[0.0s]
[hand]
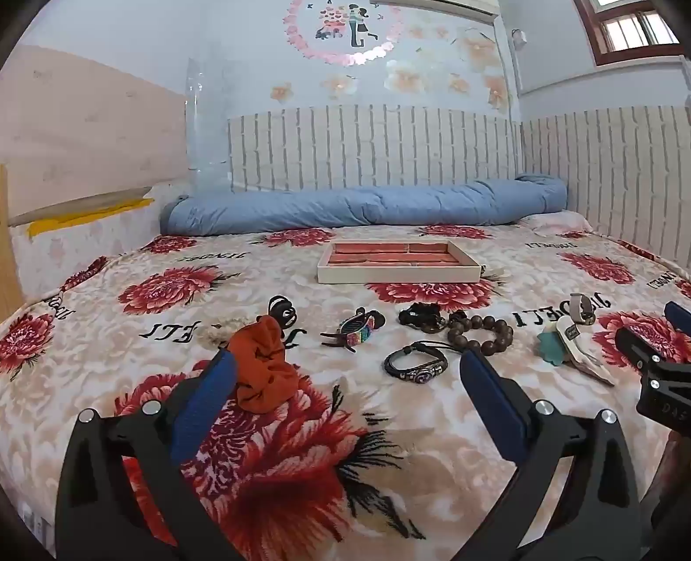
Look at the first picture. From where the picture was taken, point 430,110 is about 51.0 inches away.
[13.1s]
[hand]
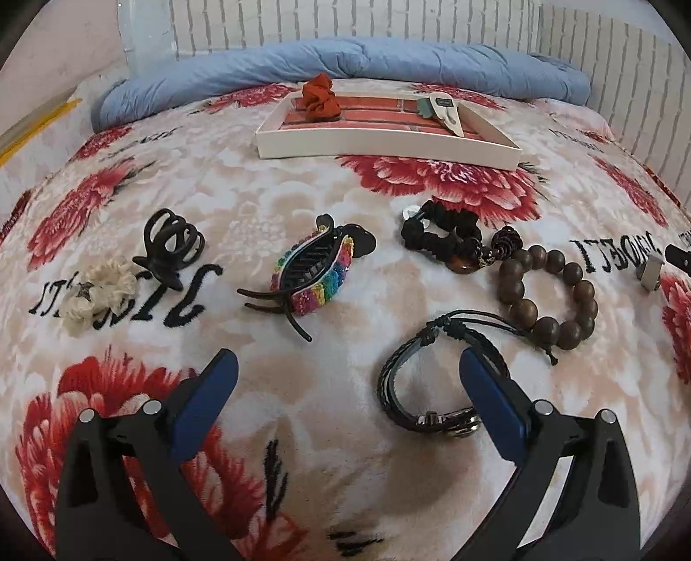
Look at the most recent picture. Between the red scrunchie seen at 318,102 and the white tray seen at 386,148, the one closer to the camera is the white tray.
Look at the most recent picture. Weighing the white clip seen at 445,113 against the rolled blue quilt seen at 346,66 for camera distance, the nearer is the white clip.
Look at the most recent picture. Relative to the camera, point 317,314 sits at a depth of 6.2 inches.
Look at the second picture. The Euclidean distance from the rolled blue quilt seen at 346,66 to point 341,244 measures 30.7 inches.
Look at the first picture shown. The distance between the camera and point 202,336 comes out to 13.3 inches.
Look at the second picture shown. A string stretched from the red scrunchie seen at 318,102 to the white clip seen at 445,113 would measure 8.5 inches.
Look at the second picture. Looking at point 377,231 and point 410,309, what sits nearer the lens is point 410,309.
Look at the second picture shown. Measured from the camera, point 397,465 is 3.9 inches away.
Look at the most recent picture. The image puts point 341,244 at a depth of 6.6 inches.
